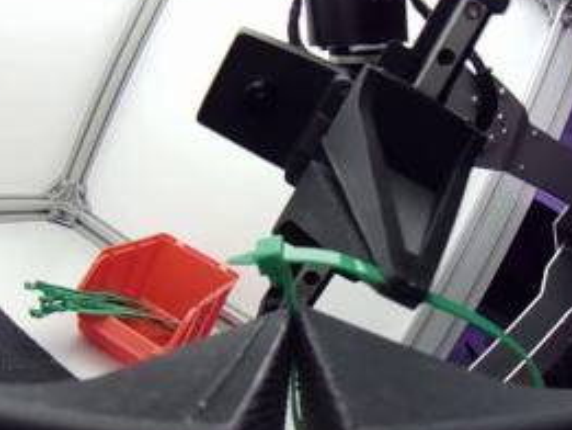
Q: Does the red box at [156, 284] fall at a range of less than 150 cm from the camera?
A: Yes
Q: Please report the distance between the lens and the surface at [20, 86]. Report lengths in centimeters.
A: 74 cm
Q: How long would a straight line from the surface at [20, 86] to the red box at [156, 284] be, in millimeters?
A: 406 mm
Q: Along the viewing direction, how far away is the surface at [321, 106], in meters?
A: 0.19 m
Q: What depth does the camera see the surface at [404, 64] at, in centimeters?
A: 17 cm
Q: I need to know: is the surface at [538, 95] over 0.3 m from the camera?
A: Yes
